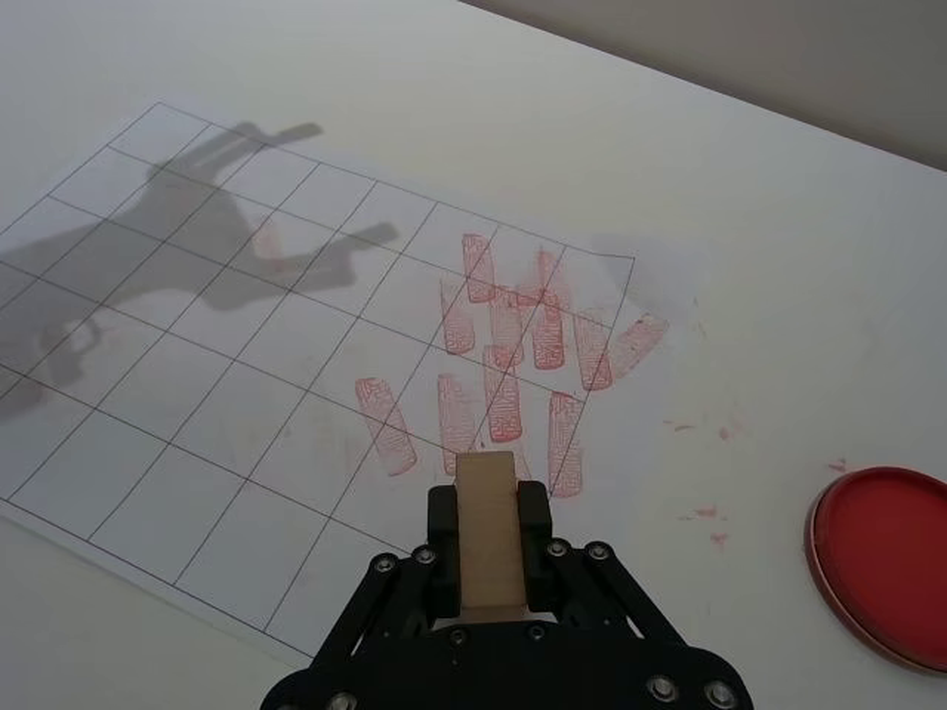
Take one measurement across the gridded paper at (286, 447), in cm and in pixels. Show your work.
Physical size ~ 18.9 cm
Edges: (223, 622), (383, 180)
Apparent size = sqrt((383 - 223)**2 + (622 - 180)**2) = 470 px
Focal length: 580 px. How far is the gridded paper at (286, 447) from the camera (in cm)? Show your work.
Distance = focal length * physical size / apparent size = 580 * 18.9 / 470 = 23.3 cm
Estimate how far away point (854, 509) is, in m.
0.198
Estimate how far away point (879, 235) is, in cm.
27.1
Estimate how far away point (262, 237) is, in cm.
25.0
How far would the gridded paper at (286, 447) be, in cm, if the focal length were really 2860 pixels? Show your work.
Distance = focal length * physical size / apparent size = 2860 * 18.9 / 470 = 115.0 cm
